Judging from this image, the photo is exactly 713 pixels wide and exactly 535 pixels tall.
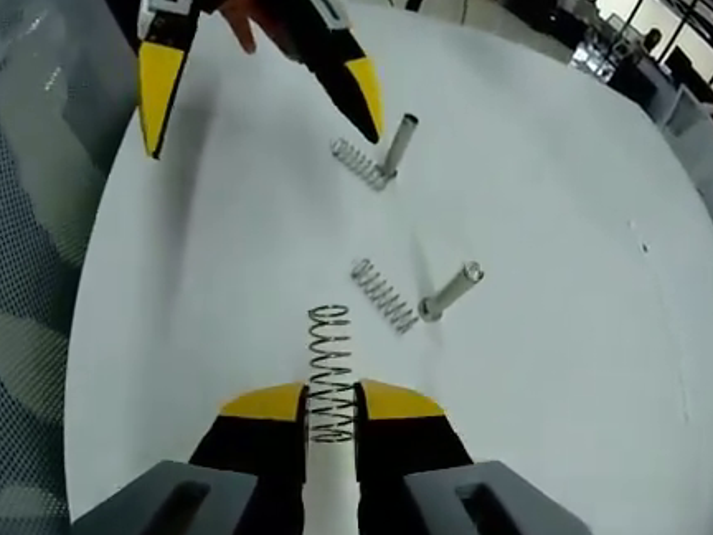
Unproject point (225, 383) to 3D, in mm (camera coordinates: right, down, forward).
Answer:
(-69, 64, 173)

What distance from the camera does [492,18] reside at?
10.437 feet

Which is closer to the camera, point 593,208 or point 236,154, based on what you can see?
point 236,154

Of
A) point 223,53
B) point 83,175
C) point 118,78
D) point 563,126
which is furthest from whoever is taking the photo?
point 563,126

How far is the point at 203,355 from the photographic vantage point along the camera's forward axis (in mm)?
176

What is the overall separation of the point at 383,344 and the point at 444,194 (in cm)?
14.3

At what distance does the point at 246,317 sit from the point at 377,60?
34.3cm

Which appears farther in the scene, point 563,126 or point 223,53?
point 563,126

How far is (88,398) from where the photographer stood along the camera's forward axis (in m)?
0.143

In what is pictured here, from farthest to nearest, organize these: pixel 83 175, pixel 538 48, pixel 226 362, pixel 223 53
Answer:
pixel 538 48, pixel 223 53, pixel 83 175, pixel 226 362

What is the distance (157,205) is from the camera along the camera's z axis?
0.210 metres

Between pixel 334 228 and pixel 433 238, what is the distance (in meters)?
0.075

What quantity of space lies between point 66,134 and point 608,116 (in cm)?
87.3

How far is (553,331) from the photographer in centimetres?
24.7

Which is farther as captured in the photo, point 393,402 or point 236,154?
point 236,154

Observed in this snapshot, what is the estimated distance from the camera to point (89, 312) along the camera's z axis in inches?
6.49

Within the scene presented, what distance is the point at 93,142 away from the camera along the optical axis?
216 millimetres

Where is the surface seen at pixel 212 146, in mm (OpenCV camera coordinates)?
(-112, -94, 245)

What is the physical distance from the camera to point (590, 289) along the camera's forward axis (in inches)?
11.11

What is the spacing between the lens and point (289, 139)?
0.268 meters

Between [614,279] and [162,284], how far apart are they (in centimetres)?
41.0

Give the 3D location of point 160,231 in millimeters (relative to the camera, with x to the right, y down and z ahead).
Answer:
(-127, -21, 202)

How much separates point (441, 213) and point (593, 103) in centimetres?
59.4
